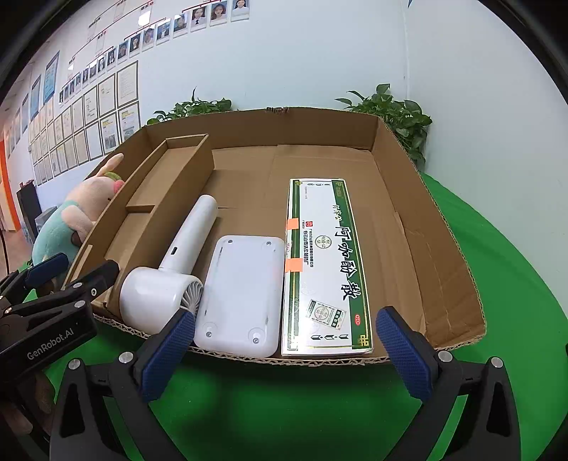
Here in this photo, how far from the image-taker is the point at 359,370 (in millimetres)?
139

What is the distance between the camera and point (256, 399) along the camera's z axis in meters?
0.126

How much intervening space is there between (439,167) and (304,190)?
79.8 centimetres

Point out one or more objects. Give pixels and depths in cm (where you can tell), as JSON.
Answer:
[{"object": "cardboard divider insert", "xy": [156, 199]}, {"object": "plush pig", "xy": [71, 220]}, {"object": "white hair dryer", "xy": [178, 255], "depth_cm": 16.9}, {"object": "green-and-white medicine box", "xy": [327, 261], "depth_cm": 15.9}, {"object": "shallow cardboard box", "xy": [400, 170], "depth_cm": 22.1}]

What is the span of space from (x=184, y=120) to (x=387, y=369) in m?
0.447

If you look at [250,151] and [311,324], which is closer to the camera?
[311,324]

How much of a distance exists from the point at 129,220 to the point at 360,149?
36.1cm

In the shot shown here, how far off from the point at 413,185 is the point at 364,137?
169 millimetres

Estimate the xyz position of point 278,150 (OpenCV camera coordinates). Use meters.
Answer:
(-0.008, -0.159, 0.332)

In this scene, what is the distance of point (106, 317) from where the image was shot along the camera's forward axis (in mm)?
122

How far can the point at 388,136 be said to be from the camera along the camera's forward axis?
0.252 meters

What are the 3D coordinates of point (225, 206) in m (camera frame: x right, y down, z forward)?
(-0.070, -0.050, 0.254)

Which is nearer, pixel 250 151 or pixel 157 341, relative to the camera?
pixel 157 341

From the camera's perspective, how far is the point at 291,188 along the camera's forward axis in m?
0.214

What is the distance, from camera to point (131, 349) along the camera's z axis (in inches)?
5.74

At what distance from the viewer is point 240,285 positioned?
164 mm

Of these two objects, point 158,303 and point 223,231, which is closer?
point 158,303

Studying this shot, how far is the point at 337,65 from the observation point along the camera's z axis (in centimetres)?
77.7
